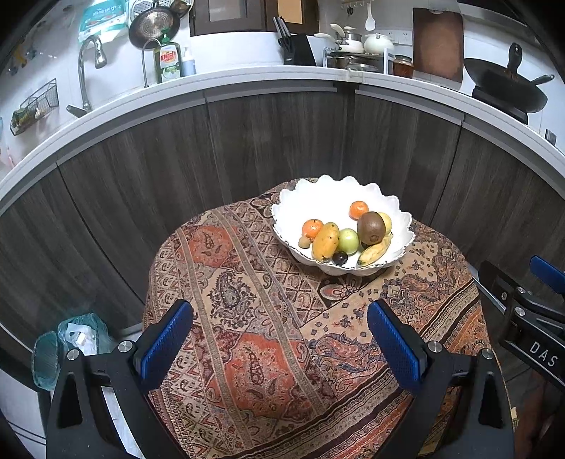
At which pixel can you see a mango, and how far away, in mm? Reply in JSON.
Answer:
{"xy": [325, 241], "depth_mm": 367}

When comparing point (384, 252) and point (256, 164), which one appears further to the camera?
point (256, 164)

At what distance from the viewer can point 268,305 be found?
33.6 cm

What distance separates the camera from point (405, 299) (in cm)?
32.4

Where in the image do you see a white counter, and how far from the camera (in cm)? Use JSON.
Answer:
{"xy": [247, 79], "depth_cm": 40.1}

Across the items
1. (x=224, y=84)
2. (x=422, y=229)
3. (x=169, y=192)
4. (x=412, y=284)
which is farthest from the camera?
(x=169, y=192)

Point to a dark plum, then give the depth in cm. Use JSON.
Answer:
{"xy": [339, 258], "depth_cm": 37.3}

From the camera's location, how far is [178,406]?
19.4 centimetres

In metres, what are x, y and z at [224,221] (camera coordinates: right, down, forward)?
(-0.132, -0.043, 0.500)

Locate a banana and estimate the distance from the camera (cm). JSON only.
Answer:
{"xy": [375, 250], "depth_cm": 36.2}

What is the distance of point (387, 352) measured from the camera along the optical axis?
8.2cm

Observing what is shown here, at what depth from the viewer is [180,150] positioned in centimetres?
45.0

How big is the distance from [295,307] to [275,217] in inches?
6.66

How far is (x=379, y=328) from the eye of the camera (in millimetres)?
94

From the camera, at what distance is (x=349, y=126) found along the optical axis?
62.6cm

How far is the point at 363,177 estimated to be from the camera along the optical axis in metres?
0.674

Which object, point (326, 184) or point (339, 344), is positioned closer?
point (339, 344)

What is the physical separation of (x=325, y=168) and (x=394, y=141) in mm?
277

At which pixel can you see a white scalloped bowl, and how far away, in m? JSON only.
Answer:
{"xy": [317, 197], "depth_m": 0.501}

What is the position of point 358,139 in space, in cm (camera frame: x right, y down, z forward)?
(25.4, -32.3, 61.9)

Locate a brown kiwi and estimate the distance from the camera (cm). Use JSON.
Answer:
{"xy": [371, 227], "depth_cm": 35.4}

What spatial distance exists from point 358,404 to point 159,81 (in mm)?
1112

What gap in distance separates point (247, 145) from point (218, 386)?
53.7 cm
